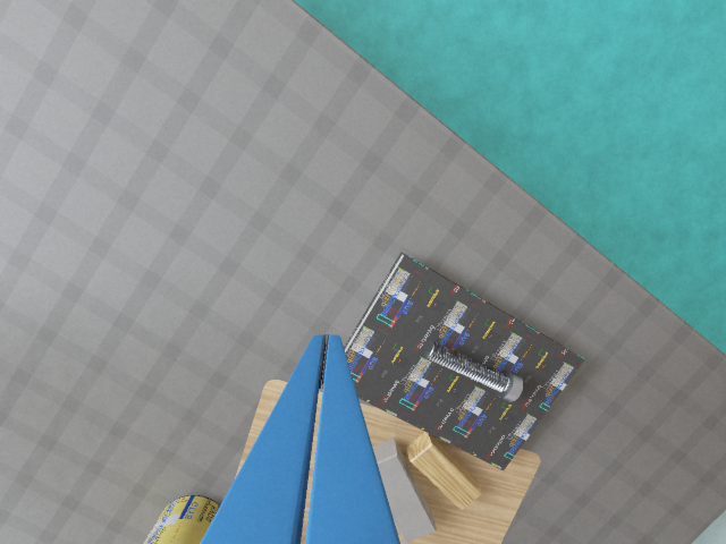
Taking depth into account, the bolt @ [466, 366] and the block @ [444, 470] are 117mm apart.
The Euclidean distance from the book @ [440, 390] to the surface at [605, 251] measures 1095mm.
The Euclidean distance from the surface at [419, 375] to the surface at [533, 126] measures 1011mm.
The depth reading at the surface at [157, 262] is 293mm.
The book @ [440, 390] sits 307mm from the camera.
